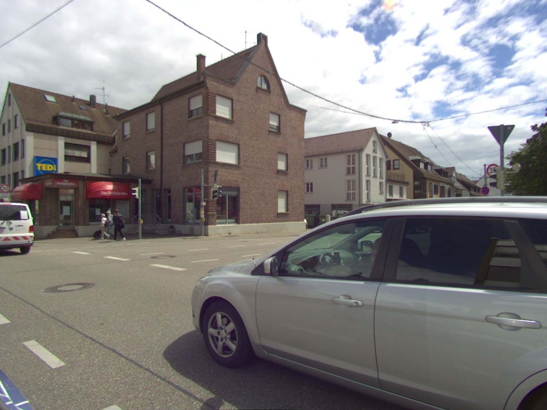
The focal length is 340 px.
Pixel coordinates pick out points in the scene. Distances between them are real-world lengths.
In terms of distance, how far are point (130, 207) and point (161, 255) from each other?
14.5 meters

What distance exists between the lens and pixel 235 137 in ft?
76.1

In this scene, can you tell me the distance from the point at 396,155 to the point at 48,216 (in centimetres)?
4306

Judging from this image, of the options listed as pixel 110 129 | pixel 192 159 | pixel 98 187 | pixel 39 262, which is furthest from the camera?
pixel 110 129

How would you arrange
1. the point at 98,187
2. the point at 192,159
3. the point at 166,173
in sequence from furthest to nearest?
1. the point at 192,159
2. the point at 166,173
3. the point at 98,187

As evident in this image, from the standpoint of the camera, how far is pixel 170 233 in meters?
23.3

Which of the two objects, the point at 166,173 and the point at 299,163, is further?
the point at 299,163

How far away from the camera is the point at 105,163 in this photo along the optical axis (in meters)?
39.0

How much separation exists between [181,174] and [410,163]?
35552 mm

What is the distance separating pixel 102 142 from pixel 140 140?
14.5 m

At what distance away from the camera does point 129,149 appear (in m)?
28.0

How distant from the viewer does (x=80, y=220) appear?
2202cm

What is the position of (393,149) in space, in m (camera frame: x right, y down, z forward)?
(17.26, -7.72, 49.44)

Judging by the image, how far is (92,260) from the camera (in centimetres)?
1061

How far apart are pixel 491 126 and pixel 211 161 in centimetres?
1492

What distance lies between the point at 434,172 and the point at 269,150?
125ft

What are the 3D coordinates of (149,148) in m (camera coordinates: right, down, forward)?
(-9.52, -4.26, 25.99)

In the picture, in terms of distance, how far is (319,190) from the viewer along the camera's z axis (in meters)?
38.2

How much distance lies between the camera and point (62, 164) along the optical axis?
3500 centimetres

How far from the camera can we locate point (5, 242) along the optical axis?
11.5 meters

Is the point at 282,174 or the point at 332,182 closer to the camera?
the point at 282,174

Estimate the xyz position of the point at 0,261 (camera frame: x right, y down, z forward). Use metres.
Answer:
(-8.89, 1.78, 10.88)

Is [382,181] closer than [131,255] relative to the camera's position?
No
